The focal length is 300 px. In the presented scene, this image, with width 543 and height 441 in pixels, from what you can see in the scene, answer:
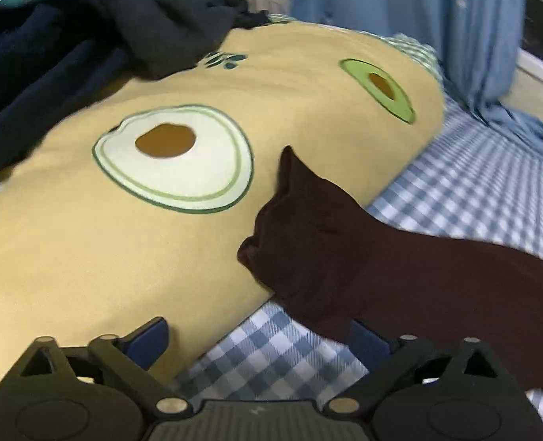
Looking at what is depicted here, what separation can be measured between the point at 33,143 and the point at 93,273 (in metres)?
0.202

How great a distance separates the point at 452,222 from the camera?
13.95 inches

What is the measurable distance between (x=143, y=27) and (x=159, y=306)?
337 millimetres

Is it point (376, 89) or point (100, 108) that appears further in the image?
point (376, 89)

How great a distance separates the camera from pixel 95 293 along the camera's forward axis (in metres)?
0.161

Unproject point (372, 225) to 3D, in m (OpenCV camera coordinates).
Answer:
(0.110, 0.004, 0.309)

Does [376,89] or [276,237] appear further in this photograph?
[376,89]

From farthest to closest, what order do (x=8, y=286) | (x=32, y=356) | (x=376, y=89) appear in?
(x=376, y=89)
(x=8, y=286)
(x=32, y=356)

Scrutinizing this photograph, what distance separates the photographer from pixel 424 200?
0.383 m

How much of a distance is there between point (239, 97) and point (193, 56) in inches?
7.85

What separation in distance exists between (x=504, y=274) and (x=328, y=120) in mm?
278

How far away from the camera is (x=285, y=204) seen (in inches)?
8.88

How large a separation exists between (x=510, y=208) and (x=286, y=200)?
45.1 cm

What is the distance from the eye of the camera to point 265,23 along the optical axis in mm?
506

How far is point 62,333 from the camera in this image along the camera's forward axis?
0.142 m

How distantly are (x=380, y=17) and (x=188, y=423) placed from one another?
1310mm

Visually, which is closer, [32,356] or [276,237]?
[32,356]

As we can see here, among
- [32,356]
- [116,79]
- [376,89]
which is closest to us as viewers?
[32,356]

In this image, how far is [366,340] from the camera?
0.374 feet

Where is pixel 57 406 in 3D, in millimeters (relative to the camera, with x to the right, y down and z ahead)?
(-49, 41, 44)

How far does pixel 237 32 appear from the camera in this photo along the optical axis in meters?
0.461

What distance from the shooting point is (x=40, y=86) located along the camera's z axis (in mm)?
217

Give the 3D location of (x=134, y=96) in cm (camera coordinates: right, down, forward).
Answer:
(-15.7, -14.9, 29.6)
